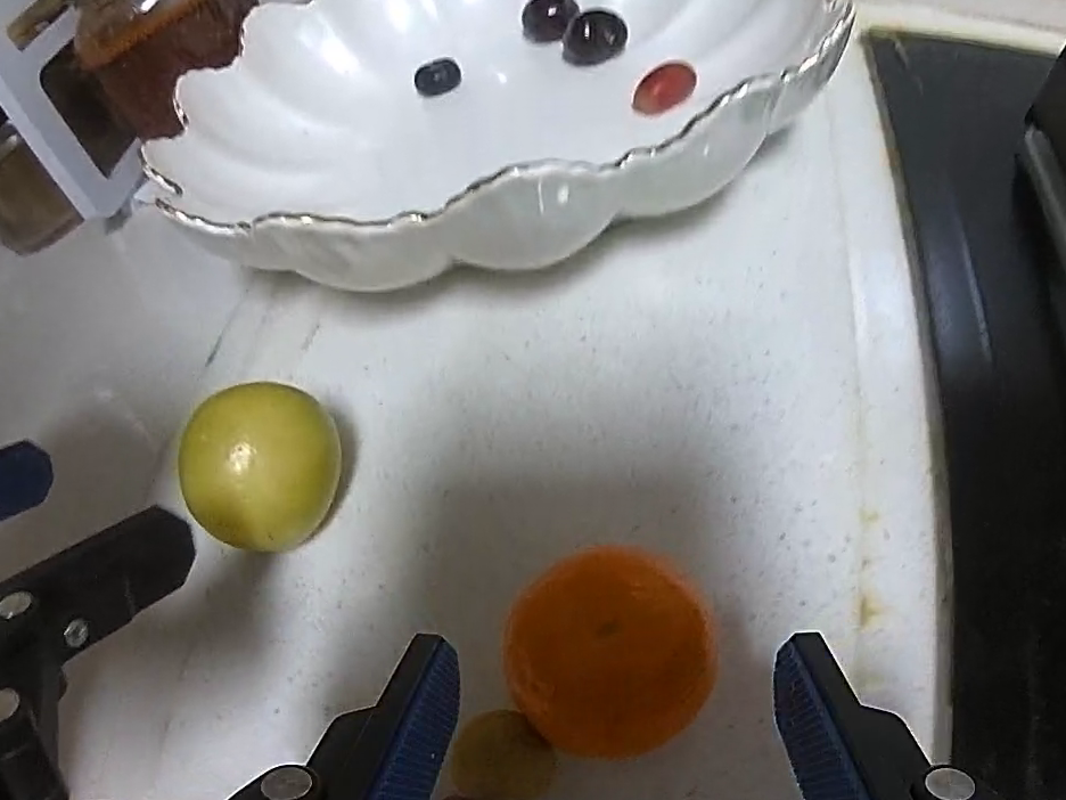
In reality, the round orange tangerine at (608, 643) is 4 cm wide.
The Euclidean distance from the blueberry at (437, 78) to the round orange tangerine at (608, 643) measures 28 cm.
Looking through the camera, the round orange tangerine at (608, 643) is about 13 cm away.
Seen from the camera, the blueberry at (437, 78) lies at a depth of 29 cm.
